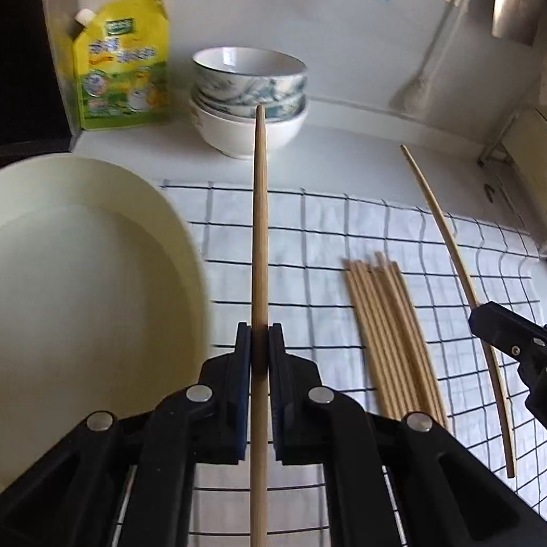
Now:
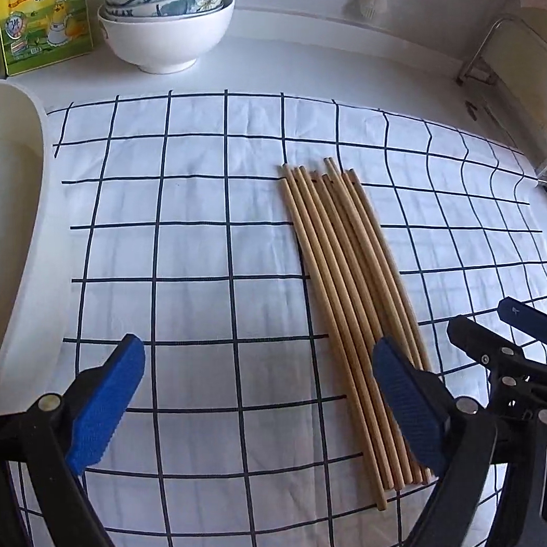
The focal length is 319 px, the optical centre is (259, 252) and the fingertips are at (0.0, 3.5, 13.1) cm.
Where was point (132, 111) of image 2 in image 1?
[225, 199]
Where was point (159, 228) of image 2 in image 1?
[256, 307]
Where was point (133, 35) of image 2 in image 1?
[226, 129]
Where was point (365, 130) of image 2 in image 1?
[407, 228]
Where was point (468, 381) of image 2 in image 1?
[471, 421]
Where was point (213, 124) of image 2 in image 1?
[293, 219]
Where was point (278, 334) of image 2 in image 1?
[344, 388]
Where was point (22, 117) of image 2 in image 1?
[140, 202]
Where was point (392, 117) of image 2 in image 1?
[427, 215]
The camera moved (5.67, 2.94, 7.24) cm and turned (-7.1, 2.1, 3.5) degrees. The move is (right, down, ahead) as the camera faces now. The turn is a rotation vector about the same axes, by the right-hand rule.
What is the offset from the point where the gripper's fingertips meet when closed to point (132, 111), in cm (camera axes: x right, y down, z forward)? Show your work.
Match in image 1: (225, 199)
Lens distortion: too large to triangulate
Depth by eye ≈ 23.2 cm
Right of the camera ≈ -10.6 cm
Down from the camera ≈ -11.8 cm
Offset = (right, down, depth) - fingertips = (-10.6, -11.8, 23.2) - (0.0, 3.5, 13.1) = (-10.6, -15.3, 10.1) cm
Is that point where the fingertips would close? no
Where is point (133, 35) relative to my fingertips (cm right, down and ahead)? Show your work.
Match in image 1: (226, 129)
Lens distortion: too large to triangulate
Depth by eye ≈ 21.1 cm
Right of the camera ≈ -10.8 cm
Down from the camera ≈ -18.6 cm
Offset = (right, down, depth) - fingertips = (-10.8, -18.6, 21.1) - (0.0, 3.5, 13.1) = (-10.8, -22.1, 8.0) cm
Is that point where the fingertips would close? no
